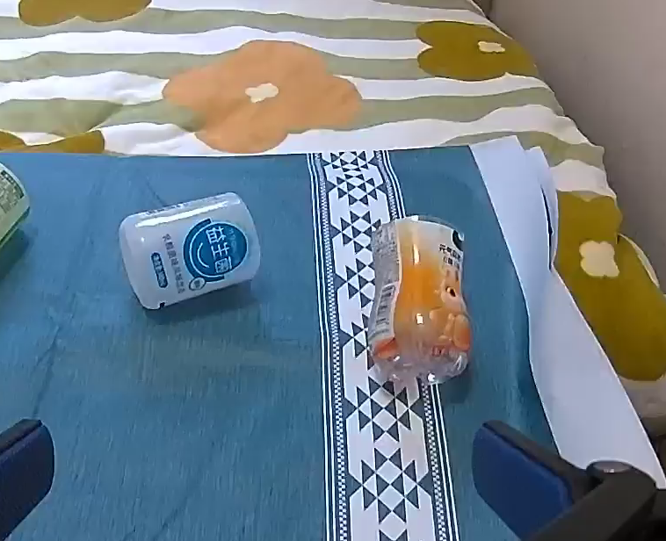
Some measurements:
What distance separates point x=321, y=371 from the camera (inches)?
approx. 15.5 inches
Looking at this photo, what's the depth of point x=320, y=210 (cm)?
approx. 49.5 centimeters
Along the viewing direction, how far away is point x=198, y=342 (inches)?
approx. 15.7 inches
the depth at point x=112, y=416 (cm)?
approx. 35.4 centimeters
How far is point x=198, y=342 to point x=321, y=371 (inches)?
approx. 3.1 inches
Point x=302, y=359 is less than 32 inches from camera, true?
yes
